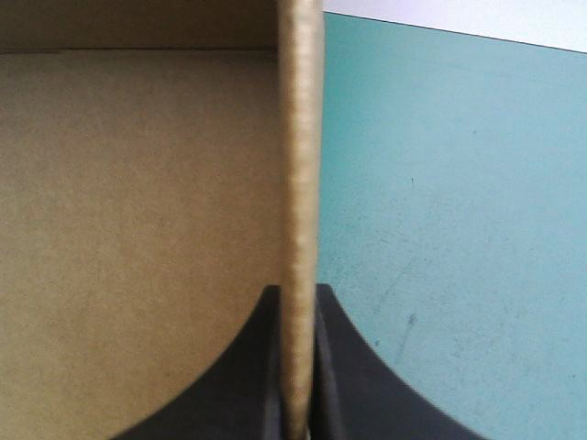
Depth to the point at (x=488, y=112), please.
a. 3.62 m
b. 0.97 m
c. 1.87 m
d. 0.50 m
d.
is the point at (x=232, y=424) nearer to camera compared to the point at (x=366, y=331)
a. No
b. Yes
b.
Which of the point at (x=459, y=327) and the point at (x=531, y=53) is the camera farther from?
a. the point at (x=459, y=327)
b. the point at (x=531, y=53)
b.
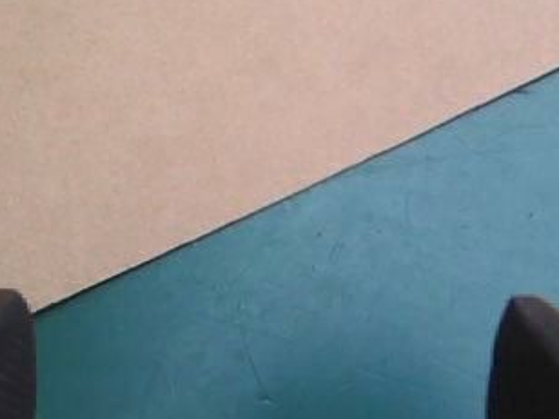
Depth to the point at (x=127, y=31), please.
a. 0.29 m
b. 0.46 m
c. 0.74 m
a.
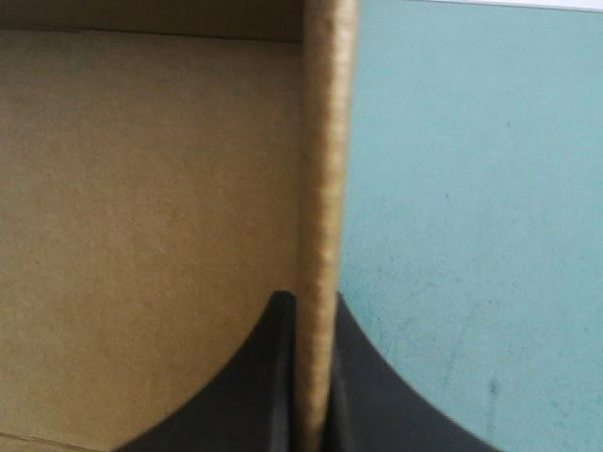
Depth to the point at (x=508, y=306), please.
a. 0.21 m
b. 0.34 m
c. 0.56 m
b.
